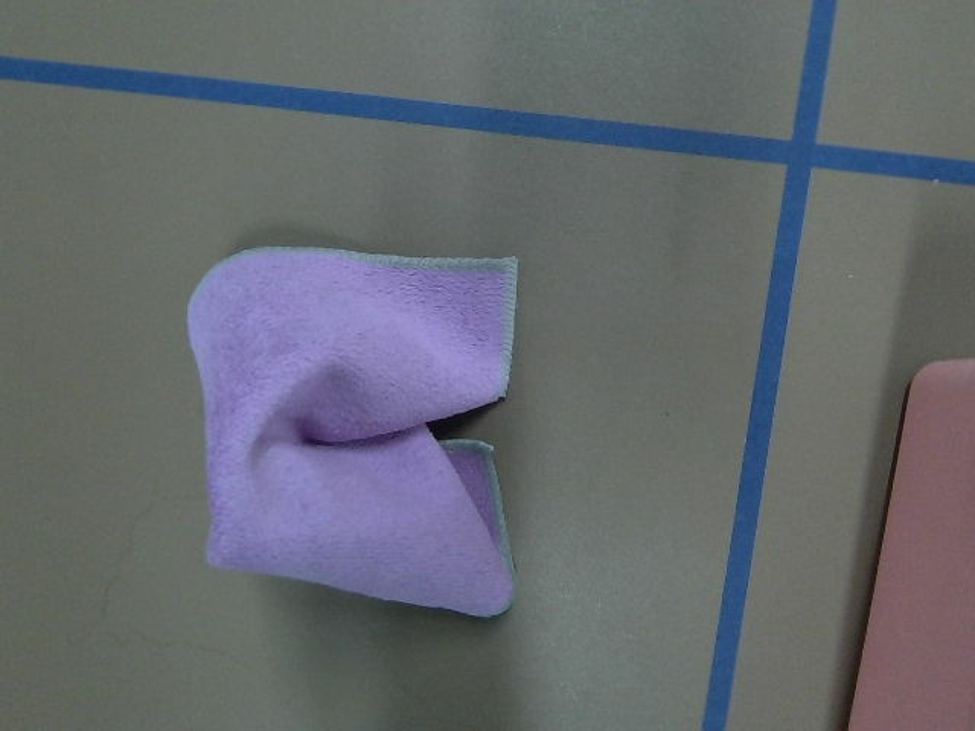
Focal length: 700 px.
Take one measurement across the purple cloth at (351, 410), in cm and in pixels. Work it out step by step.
Actual size ≈ 13.7 cm
Edges: (349, 590), (353, 253)
Size in the image = √((353 - 349)² + (590 - 253)²) = 337 px
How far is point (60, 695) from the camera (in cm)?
33.9
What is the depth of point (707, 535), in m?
0.312
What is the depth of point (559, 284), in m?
0.312
